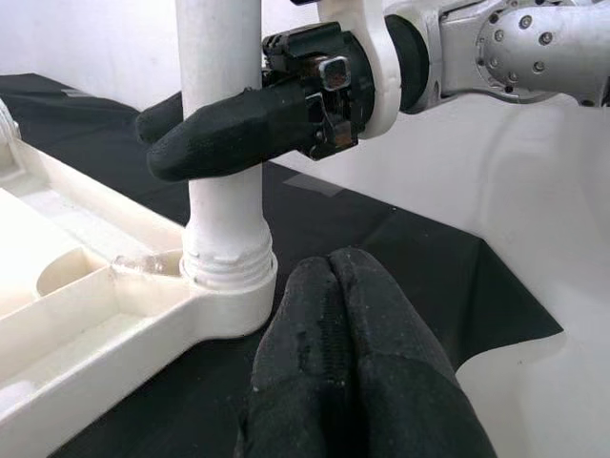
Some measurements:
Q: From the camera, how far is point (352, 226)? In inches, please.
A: Approximately 15.6 in
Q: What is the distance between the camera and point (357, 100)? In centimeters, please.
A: Approximately 17.9 cm
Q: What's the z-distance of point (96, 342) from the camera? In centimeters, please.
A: Approximately 22.1 cm
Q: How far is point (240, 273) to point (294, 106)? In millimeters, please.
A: Approximately 103 mm
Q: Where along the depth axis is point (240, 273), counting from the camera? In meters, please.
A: Approximately 0.225 m
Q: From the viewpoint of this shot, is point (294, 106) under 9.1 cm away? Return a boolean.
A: False
